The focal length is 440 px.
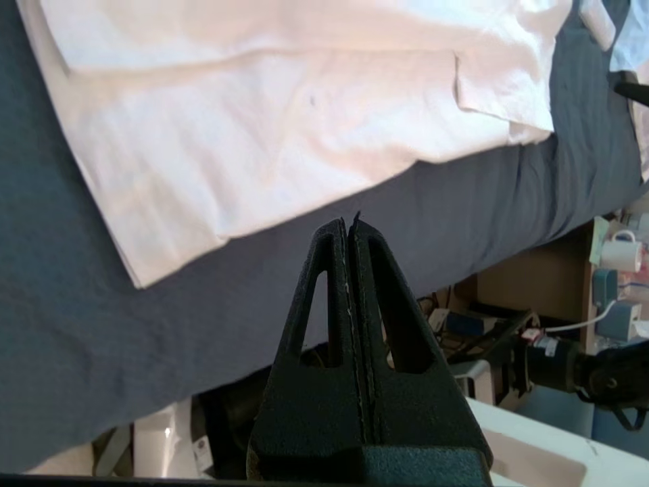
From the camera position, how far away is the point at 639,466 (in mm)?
422

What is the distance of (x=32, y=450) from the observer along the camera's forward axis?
0.766 feet

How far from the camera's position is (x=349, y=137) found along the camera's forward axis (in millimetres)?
346

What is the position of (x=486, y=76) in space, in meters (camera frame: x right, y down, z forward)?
(0.177, -0.183, 0.493)

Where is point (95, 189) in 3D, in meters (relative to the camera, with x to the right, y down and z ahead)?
(-0.114, -0.027, 0.214)

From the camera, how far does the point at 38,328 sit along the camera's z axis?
0.208 meters

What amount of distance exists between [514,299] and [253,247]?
1351 mm

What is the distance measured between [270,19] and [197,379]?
0.808 feet

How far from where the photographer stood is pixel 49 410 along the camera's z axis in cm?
22.7

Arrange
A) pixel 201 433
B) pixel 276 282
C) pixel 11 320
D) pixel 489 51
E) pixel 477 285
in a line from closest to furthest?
pixel 11 320 < pixel 276 282 < pixel 489 51 < pixel 201 433 < pixel 477 285

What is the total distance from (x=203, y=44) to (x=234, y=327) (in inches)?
7.17

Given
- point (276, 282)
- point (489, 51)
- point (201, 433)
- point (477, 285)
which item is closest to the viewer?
point (276, 282)

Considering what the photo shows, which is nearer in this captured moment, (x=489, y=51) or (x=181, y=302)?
(x=181, y=302)

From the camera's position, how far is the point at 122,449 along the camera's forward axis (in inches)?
24.48

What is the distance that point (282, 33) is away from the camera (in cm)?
28.8

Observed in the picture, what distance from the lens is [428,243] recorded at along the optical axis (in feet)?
1.561

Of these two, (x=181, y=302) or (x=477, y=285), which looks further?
(x=477, y=285)

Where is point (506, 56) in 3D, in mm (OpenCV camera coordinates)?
(208, -215, 517)

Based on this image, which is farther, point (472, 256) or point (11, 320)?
point (472, 256)

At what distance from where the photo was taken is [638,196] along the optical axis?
1.286 meters

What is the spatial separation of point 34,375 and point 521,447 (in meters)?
0.470

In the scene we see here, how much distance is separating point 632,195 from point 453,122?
102.7 cm

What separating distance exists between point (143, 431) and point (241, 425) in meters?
0.180
